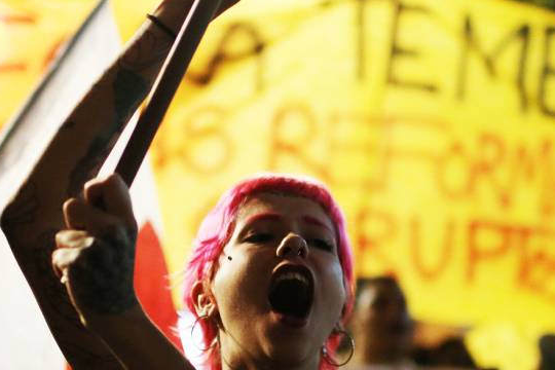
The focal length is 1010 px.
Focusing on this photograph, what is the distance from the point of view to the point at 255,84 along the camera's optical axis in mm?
4200

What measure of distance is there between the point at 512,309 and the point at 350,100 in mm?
1095

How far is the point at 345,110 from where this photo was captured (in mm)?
4227

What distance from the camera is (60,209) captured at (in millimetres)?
1805

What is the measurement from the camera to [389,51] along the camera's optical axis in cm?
433

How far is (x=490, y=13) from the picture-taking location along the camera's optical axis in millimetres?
4517

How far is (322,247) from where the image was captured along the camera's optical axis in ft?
6.44

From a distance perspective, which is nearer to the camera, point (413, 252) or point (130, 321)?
point (130, 321)

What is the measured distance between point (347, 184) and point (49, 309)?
2432mm

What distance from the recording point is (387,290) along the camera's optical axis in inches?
163

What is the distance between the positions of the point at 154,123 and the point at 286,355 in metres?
0.57

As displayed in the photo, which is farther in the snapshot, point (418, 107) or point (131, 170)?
point (418, 107)

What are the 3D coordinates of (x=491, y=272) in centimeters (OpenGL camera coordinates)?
(88, -36, -421)

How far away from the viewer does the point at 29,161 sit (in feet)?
9.30

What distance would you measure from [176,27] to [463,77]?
2.71 meters

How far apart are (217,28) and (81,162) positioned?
8.28 ft

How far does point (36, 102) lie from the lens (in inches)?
115

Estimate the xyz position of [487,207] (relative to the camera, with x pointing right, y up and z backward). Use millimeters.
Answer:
(879, -93, -4279)

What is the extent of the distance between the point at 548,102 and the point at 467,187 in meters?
0.59

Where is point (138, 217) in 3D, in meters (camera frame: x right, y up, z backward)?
(-0.42, -0.10, -3.02)
